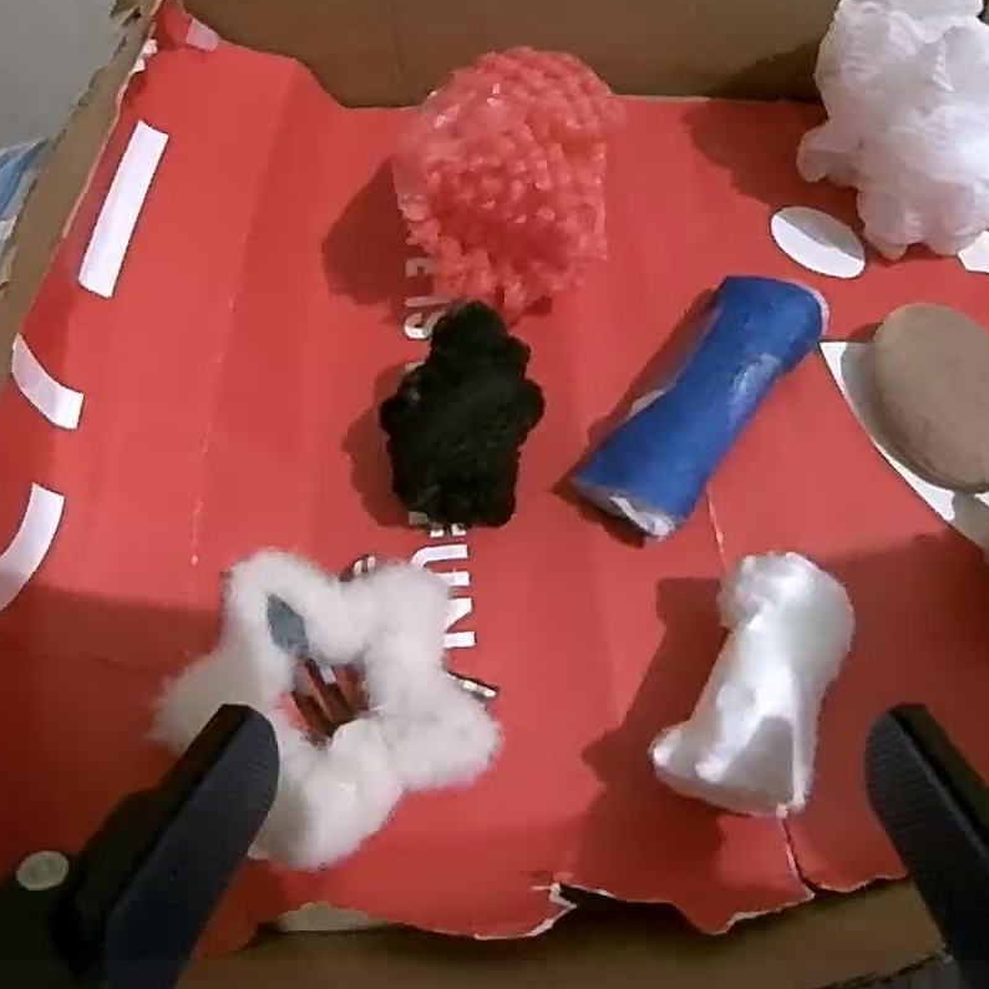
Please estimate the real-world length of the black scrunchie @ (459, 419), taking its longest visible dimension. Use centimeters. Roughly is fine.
The estimate for the length of the black scrunchie @ (459, 419) is 5 centimeters.
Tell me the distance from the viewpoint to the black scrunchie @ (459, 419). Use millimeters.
In camera coordinates, the black scrunchie @ (459, 419) has a depth of 148 millimeters.
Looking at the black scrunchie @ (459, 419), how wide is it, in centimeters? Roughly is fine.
To grasp the black scrunchie @ (459, 419), the gripper must open about 3 centimeters.
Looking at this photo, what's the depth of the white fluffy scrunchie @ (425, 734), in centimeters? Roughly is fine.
The white fluffy scrunchie @ (425, 734) appears at a camera distance of 13 centimeters.
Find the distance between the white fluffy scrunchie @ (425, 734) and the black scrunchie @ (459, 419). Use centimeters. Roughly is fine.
distance from the white fluffy scrunchie @ (425, 734) to the black scrunchie @ (459, 419) is roughly 6 centimeters
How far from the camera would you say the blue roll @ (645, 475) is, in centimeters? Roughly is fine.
The camera is separated from the blue roll @ (645, 475) by 16 centimeters.
